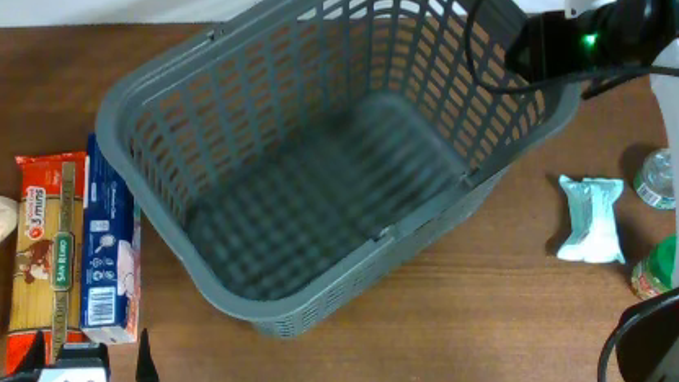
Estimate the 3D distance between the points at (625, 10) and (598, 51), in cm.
9.1
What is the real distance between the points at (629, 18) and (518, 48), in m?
0.21
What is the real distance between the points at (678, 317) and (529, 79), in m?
0.33
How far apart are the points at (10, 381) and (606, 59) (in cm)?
62.0
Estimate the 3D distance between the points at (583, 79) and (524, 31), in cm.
7.5
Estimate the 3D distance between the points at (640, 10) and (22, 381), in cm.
61.7
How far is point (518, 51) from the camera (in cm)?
76.9
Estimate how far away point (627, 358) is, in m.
0.57
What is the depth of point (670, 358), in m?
0.51
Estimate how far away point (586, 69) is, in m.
0.69
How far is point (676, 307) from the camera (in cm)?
49.2
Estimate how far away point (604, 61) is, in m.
0.66
